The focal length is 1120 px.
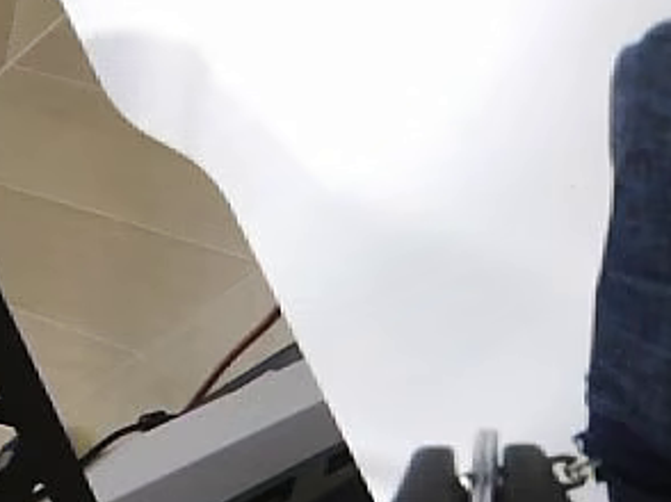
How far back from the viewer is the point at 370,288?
0.372 metres

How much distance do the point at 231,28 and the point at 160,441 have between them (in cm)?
50.2

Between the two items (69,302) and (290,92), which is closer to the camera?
(290,92)

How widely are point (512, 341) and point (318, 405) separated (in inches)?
21.45

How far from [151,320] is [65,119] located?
0.303 metres

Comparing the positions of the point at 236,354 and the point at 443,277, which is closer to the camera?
the point at 443,277

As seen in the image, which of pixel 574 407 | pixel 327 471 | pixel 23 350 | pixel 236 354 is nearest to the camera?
pixel 574 407

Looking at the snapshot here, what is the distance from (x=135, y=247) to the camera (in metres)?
1.483

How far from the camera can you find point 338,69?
384 mm

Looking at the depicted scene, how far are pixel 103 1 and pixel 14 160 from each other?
121.3 cm

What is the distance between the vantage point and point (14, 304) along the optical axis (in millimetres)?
1595

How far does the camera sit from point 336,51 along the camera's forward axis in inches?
15.13

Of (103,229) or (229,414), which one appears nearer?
(229,414)

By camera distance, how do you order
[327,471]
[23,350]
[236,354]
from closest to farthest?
[23,350]
[327,471]
[236,354]

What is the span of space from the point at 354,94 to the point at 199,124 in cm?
6.4

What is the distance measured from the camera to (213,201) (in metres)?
1.420

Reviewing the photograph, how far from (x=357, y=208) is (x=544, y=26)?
0.283 feet

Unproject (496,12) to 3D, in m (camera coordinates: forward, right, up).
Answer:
(0.353, 0.051, 0.075)

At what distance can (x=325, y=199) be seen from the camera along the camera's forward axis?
1.258 ft

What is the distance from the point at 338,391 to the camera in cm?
37.6

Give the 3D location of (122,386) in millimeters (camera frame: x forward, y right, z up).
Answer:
(1490, -271, -176)

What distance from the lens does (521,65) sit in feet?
1.140

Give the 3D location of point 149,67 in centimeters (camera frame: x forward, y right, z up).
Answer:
(42.7, -6.7, 6.7)
